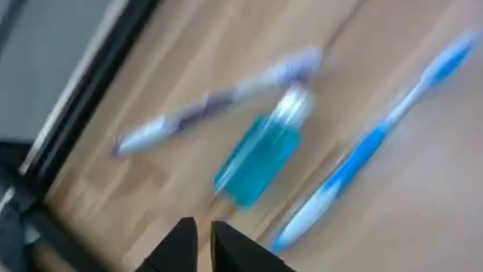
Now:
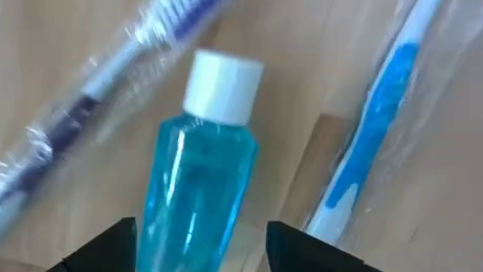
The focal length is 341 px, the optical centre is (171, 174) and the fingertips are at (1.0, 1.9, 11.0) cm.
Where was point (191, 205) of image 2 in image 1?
[256, 159]
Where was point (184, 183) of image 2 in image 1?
[258, 146]
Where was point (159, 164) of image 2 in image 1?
[250, 136]
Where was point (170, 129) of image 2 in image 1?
[262, 120]
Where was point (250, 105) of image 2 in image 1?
[303, 121]
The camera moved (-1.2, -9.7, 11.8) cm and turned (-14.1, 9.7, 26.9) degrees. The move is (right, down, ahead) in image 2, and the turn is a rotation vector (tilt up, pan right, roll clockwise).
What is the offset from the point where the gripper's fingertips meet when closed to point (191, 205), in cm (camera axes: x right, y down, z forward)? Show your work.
Match in image 1: (256, 159)
Lens distortion: small
With the camera's turn undone = (256, 159) rotated by (14.1, -9.7, -26.9) degrees = (165, 51)
Shift in y = 51 − 205 = -154 px
Pixels from centre = 51 − 174 = -123 px
Depth = (focal length × move down − pixels from centre × move ahead) ÷ shift = (341 × (-9.7) − (-123) × 11.8) ÷ (-154) = (-3307.7 − (-1451.4)) ÷ (-154) = -1856.3 ÷ (-154) = 12.1 cm
Right of the camera = (x − centre x) × depth ÷ focal length = (191 − 171) × 12.1 ÷ 341 = 0.7 cm
Down from the camera = (y − centre y) × depth ÷ focal length = (205 − 174) × 12.1 ÷ 341 = 1.1 cm
Offset = (right, down, depth) − fingertips = (0.7, 1.1, 12.1) − (1.0, 1.9, 11.0) = (-0.3, -0.8, 1.1) cm
Would the fingertips close on that exact spot? maybe
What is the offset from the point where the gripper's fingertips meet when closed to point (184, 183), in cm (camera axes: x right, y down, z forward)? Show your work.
Match in image 1: (258, 146)
Lens distortion: small
With the camera's turn undone = (258, 146) rotated by (14.1, -9.7, -26.9) degrees = (161, 37)
Shift in y = 37 − 183 = -146 px
Pixels from centre = 37 − 174 = -137 px
Depth = (focal length × move down − pixels from centre × move ahead) ÷ shift = (341 × (-9.7) − (-137) × 11.8) ÷ (-146) = (-3307.7 − (-1616.6)) ÷ (-146) = -1691.1 ÷ (-146) = 11.6 cm
Right of the camera = (x − centre x) × depth ÷ focal length = (184 − 171) × 11.6 ÷ 341 = 0.4 cm
Down from the camera = (y − centre y) × depth ÷ focal length = (183 − 174) × 11.6 ÷ 341 = 0.3 cm
Offset = (right, down, depth) − fingertips = (0.4, 0.3, 11.6) − (1.0, 1.9, 11.0) = (-0.6, -1.6, 0.6) cm
Would the fingertips close on that exact spot? maybe
